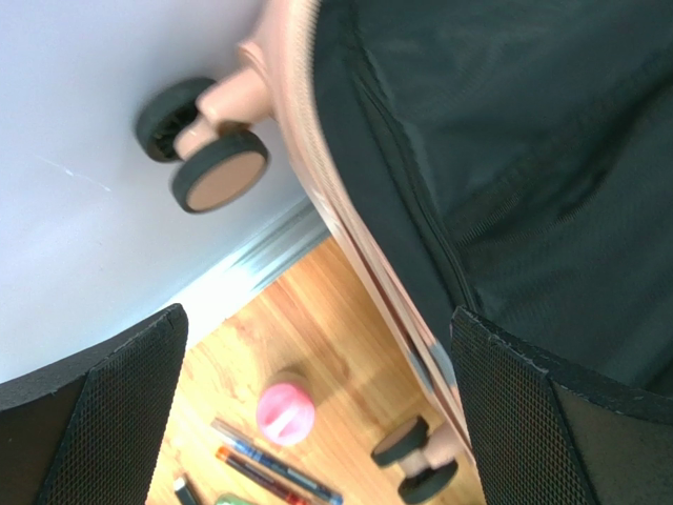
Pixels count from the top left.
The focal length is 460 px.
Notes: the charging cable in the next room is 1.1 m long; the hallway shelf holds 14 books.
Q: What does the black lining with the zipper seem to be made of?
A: Fabric
Q: Does point x=222, y=144 appear deeper in the image than point x=230, y=405?
A: No
Q: What's the length of the vector from point x=120, y=390 to the caster wheel located at x=207, y=158?
A: 13 cm
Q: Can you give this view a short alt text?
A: An open suitcase with a pale pink edge and wheels, near pens on a wood-look surface.
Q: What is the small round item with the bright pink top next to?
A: Some pens
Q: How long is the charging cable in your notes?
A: 1.1 m
